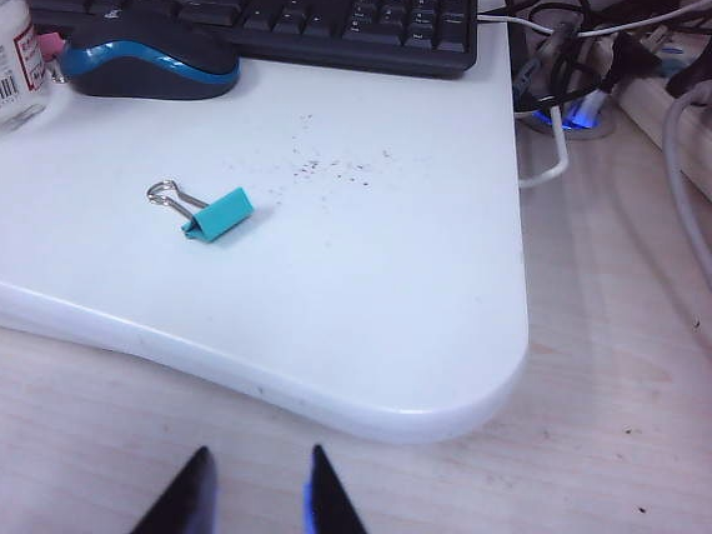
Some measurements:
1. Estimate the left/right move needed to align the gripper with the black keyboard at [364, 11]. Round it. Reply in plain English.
The lateral shift required before the jaws line up with the black keyboard at [364, 11] is 3 centimeters right.
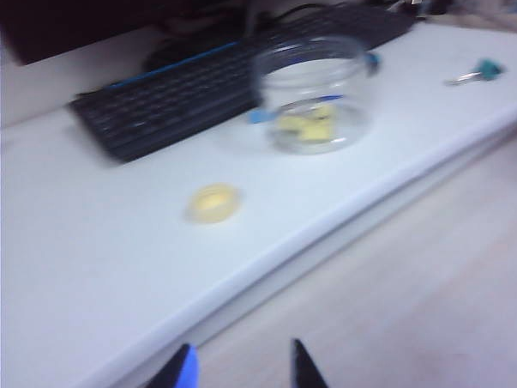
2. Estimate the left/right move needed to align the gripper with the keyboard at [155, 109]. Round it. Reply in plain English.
The lateral shift required before the jaws line up with the keyboard at [155, 109] is 12 centimeters left.
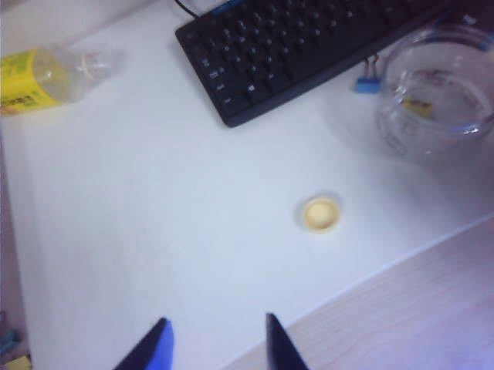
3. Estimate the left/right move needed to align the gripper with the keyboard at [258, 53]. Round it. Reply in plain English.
The lateral shift required before the jaws line up with the keyboard at [258, 53] is 1 centimeter right.
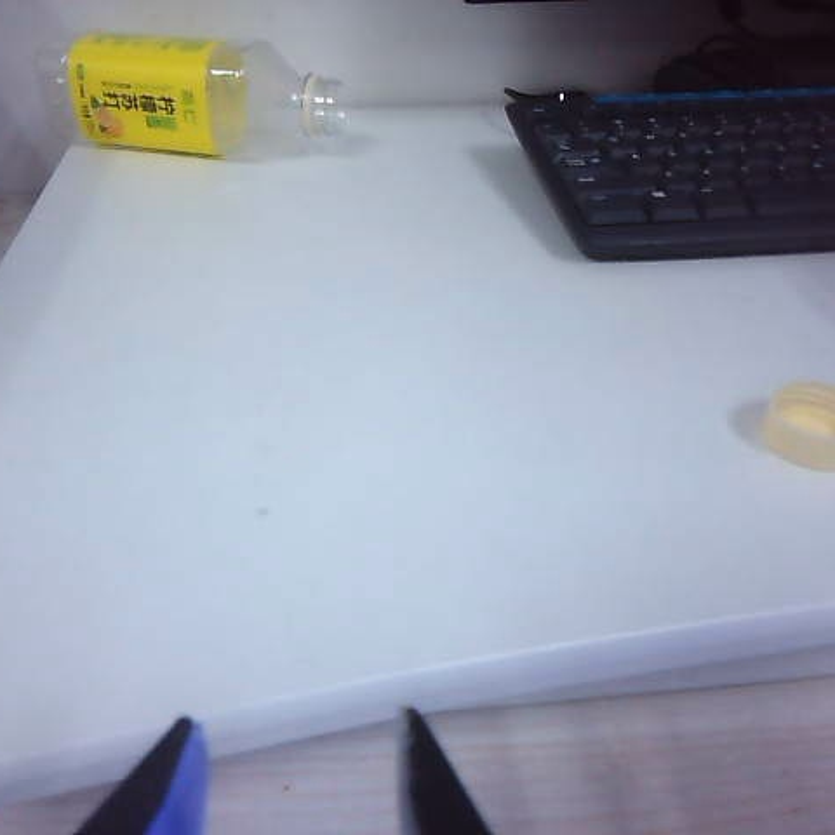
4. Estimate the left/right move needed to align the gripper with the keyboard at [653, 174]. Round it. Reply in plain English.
The lateral shift required before the jaws line up with the keyboard at [653, 174] is 14 centimeters right.
